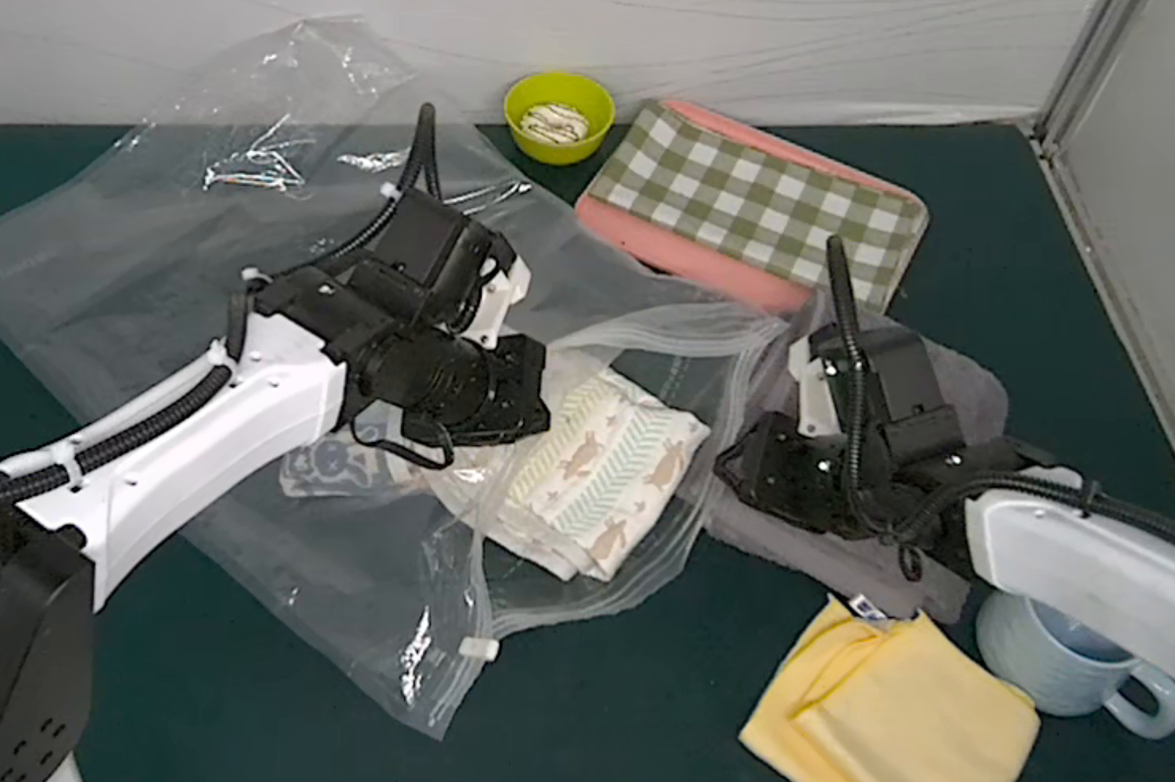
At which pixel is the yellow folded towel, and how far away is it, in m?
(903, 728), 0.840 m
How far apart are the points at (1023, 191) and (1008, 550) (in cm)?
68.5
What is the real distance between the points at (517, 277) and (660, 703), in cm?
33.7
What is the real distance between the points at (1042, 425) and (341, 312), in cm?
70.4
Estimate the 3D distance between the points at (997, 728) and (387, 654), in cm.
44.4
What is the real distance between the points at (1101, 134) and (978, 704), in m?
0.659
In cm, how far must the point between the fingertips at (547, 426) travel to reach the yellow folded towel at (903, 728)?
33.6
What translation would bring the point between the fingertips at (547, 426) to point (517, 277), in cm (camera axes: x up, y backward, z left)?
11.0, 2.0, 2.3
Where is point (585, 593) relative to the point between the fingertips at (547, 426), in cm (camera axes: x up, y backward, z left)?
-13.9, -5.5, -3.4
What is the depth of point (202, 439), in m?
0.535
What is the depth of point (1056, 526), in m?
0.593
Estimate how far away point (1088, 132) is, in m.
1.248
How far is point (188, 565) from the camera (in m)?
0.914
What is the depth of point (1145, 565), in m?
0.542
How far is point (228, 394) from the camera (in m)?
0.559
